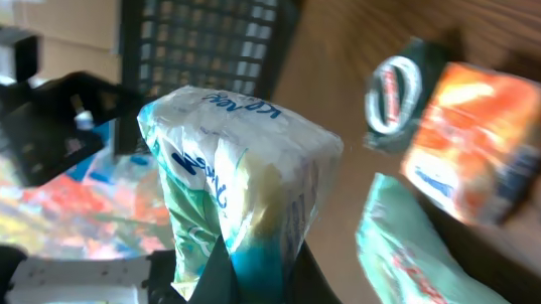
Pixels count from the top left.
between the point at (x=444, y=0) and the point at (x=65, y=191) which is further from camera
The point at (x=65, y=191).

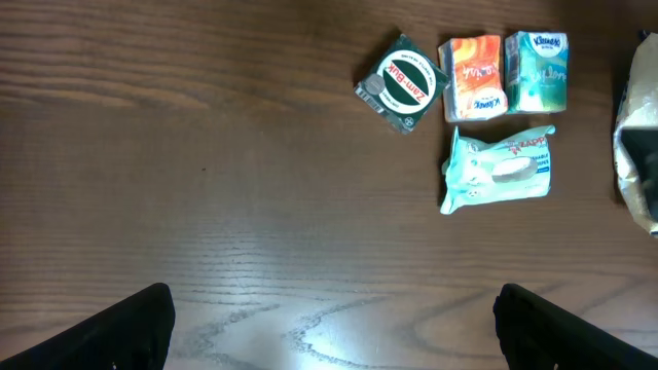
between the point at (x=585, y=136) and the point at (x=192, y=143) which is further from camera
The point at (x=585, y=136).

